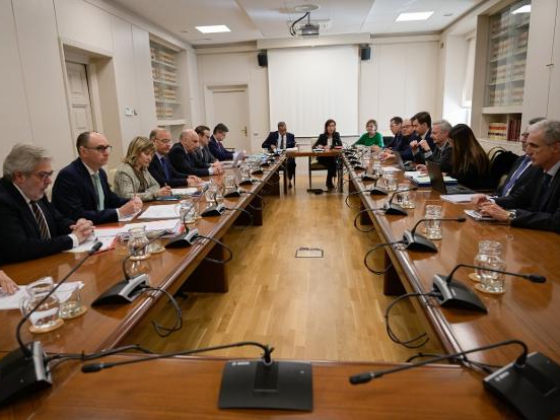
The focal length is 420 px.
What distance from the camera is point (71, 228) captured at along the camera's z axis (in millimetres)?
2050

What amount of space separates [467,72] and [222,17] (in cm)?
451

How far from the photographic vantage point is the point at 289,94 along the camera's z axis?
8678 mm

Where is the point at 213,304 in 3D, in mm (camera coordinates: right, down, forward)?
(-451, 643, 2833)

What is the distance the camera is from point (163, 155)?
415cm

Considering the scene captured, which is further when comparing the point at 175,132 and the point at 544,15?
the point at 175,132

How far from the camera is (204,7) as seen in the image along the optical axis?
5.78m

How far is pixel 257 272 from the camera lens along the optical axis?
3401 millimetres

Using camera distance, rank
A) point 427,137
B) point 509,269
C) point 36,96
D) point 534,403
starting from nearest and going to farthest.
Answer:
point 534,403
point 509,269
point 36,96
point 427,137

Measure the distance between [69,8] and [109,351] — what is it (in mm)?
4671

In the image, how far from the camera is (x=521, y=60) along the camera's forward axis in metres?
5.32

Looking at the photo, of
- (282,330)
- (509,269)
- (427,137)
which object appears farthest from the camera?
(427,137)

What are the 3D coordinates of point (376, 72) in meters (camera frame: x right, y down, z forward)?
(1.95, -2.77, 8.50)

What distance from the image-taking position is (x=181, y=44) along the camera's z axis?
802 centimetres

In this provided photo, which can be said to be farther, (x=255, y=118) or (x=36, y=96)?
(x=255, y=118)

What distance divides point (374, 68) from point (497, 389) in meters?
8.44

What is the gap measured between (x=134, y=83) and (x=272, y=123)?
341 centimetres

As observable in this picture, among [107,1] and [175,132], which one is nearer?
[107,1]

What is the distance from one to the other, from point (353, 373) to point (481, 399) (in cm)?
25

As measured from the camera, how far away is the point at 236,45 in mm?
8685

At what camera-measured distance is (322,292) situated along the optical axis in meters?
2.97

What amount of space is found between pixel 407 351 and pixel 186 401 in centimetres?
166

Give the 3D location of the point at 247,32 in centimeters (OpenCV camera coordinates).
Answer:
(-61, -325, 768)
